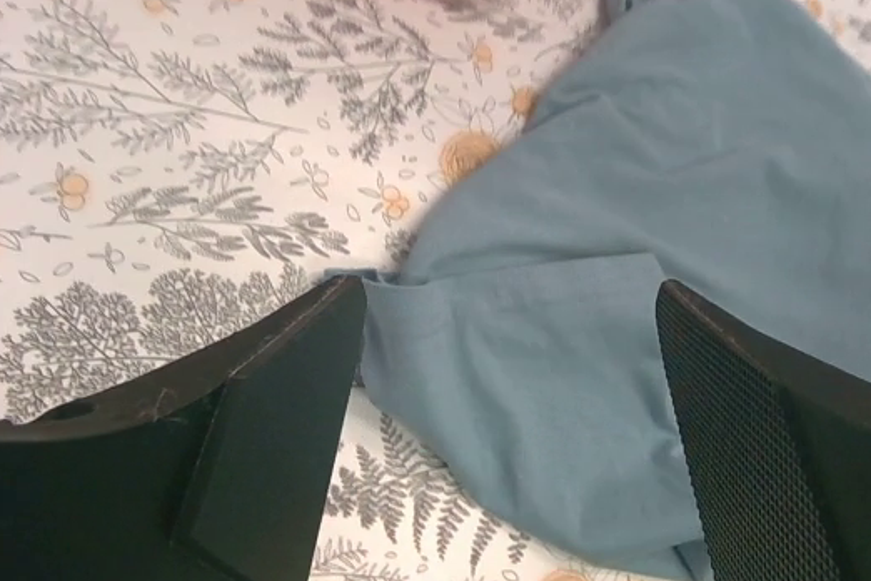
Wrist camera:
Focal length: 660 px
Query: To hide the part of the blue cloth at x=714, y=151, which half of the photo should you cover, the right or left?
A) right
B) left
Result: A)
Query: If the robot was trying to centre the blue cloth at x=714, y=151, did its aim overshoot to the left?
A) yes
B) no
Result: A)
